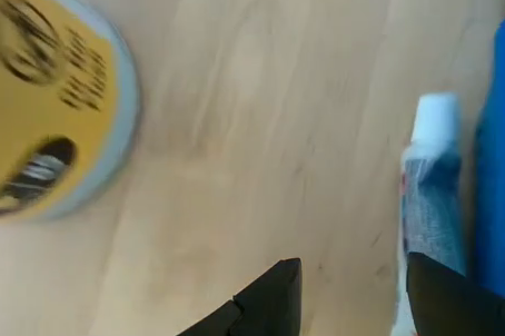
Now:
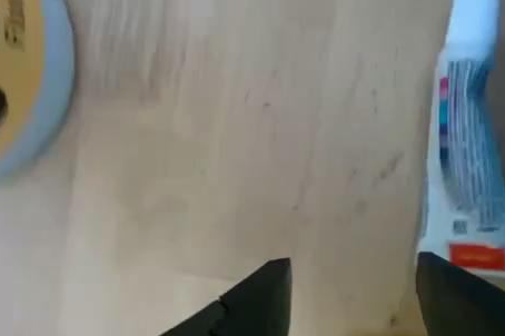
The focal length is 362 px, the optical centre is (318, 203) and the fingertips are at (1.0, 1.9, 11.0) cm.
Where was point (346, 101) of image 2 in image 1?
[371, 174]
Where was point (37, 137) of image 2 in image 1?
[95, 182]
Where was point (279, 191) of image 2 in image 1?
[303, 251]
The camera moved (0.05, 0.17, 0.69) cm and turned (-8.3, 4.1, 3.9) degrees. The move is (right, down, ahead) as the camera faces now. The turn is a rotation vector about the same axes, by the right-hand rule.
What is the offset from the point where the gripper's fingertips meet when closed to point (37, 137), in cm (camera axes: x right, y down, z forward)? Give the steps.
Same point in image 1: (95, 182)
Lens distortion: small
With the camera's turn undone = (95, 182) rotated by (8.3, -4.1, -3.9) degrees = (51, 144)
Shift in x = 51 - 37 = 14 px
Pixels from centre = 51 - 318 = -267 px
Depth = (focal length × move right - pixels from centre × move ahead) / shift = (362 × 0.05 - (-267) × 0.69) / 14 = (18.1 - (-184.23)) / 14 = 202.33 / 14 = 14.5 cm
Right of the camera ≈ -11.5 cm
Down from the camera ≈ -2.7 cm
Offset = (right, down, depth) - fingertips = (-11.5, -2.7, 14.5) - (1.0, 1.9, 11.0) = (-12.5, -4.6, 3.5) cm
If I closed now, would that point be between the fingertips? no
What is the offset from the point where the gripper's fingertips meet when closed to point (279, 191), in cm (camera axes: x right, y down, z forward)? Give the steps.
Same point in image 1: (303, 251)
Lens distortion: small
With the camera's turn undone = (303, 251) rotated by (8.3, -4.1, -3.9) degrees = (279, 200)
Shift in y = 200 - 191 = 9 px, too small to triangulate
Depth ≈ 14.2 cm
Right of the camera = (x - centre x) × depth / focal length = (279 - 318) × 14.2 / 362 = -1.5 cm
Down from the camera = (y - centre y) × depth / focal length = (191 - 203) × 14.2 / 362 = -0.5 cm
Offset = (right, down, depth) - fingertips = (-1.5, -0.5, 14.2) - (1.0, 1.9, 11.0) = (-2.5, -2.4, 3.2) cm
If I closed now, would that point be between the fingertips? no
